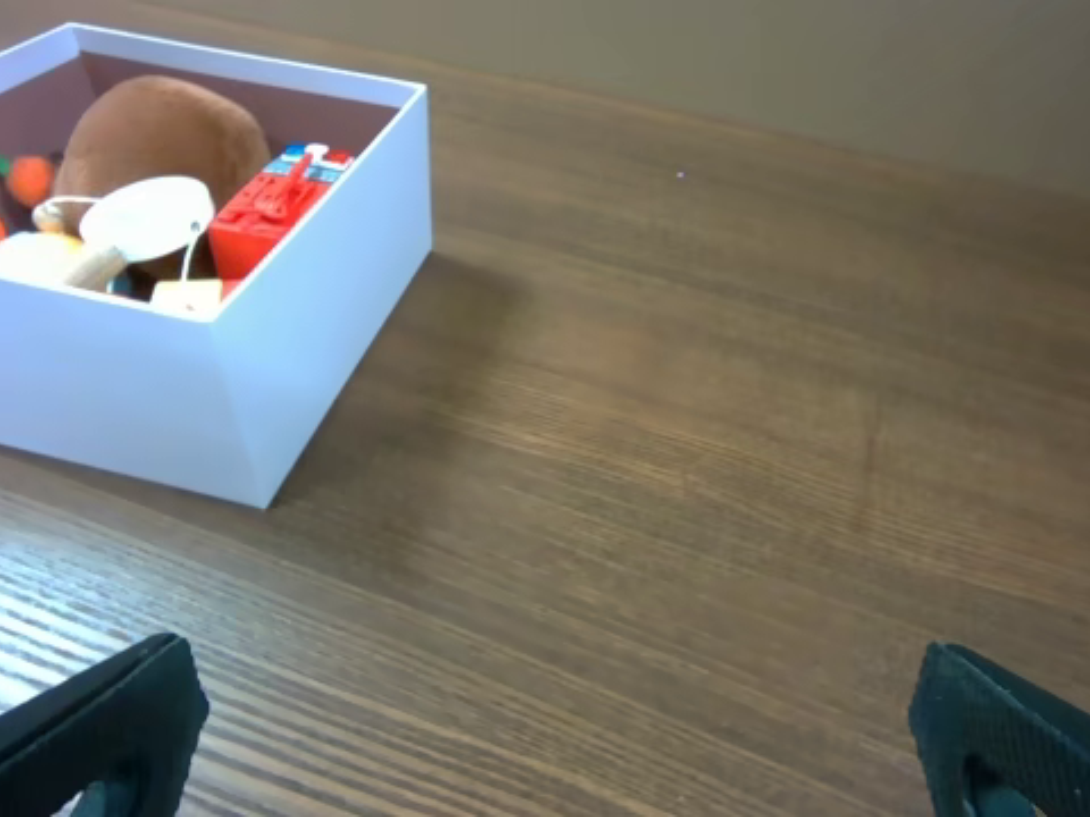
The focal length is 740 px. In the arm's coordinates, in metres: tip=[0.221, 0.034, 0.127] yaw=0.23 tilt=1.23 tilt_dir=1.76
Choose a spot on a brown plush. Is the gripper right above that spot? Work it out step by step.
Brown plush: pixel (162, 128)
Spot straight below the gripper: below the picture
Gap right in the picture ≈ -0.167 m
Gap up in the picture ≈ 0.267 m
Picture right, in the arm's axes = (cos(yaw), sin(yaw)) = (cos(0.23), sin(0.23)) = (0.974, 0.228)
Picture up, in the arm's axes = (-sin(yaw), cos(yaw)) = (-0.228, 0.974)
Move = gap right × picture right + gap up × picture up = -0.167 × (0.974, 0.228) + 0.267 × (-0.228, 0.974) = (-0.224, 0.222) m
Target = tip + move = (0.221, 0.034) + (-0.224, 0.222) = (-0.003, 0.256) m
Length of the move = √((-0.224)² + 0.222²) = 0.315 m
Lined up (within 0.02 m)? 0.315 ≥ 0.02, so no
